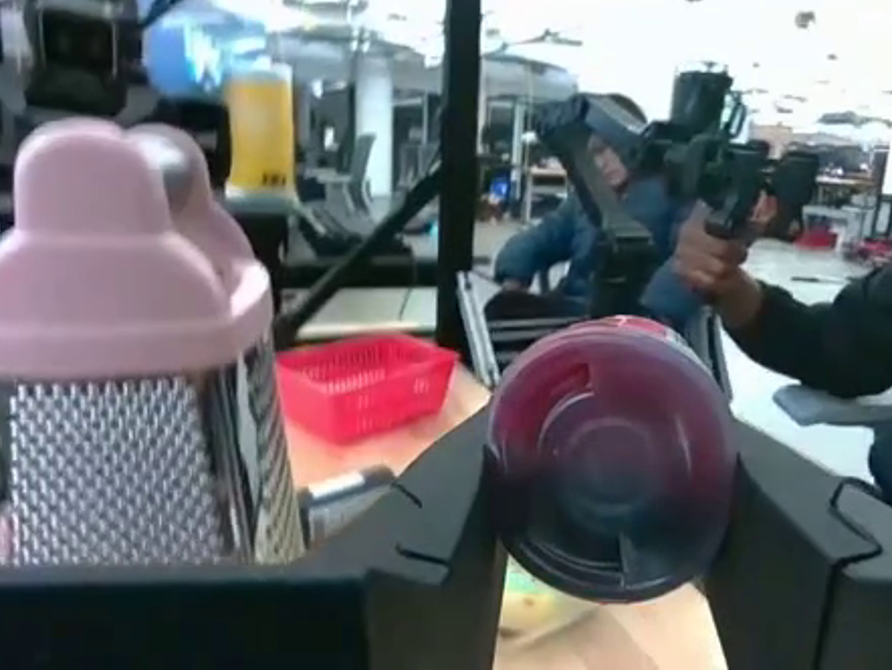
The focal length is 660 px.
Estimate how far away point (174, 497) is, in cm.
20.0
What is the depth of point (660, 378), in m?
0.081
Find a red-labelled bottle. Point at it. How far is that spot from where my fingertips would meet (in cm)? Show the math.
Where the fingertips would meet: pixel (601, 427), depth ≈ 11.0 cm
Red-labelled bottle: pixel (608, 449), depth ≈ 8.1 cm
Ahead = object depth − fingertip depth = 8.1 − 11.0 = -2.9 cm
Right of the fingertips ≈ -0.2 cm
Down from the fingertips ≈ -0.2 cm
Distance = √(ahead² + right² + down²) = √((-2.9)² + (-0.2)² + (-0.2)²) = 2.9 cm
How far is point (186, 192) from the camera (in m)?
0.252
